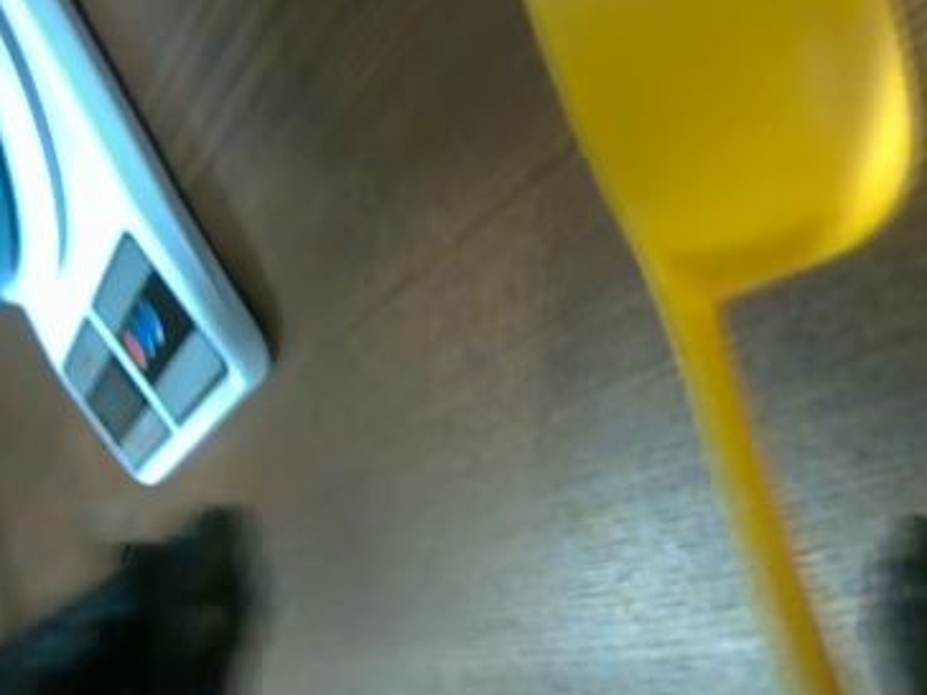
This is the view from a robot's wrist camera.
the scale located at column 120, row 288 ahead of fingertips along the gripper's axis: 18 centimetres
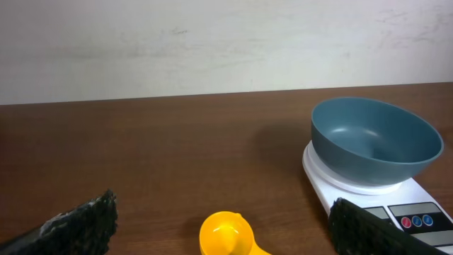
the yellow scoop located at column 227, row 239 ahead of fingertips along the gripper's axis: 13 centimetres
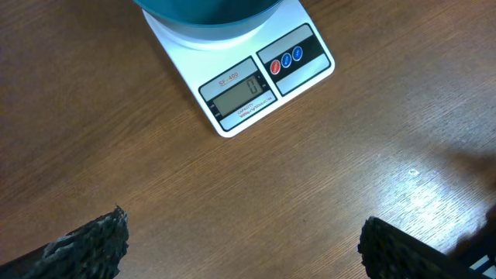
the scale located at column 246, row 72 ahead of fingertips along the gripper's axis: 20 centimetres
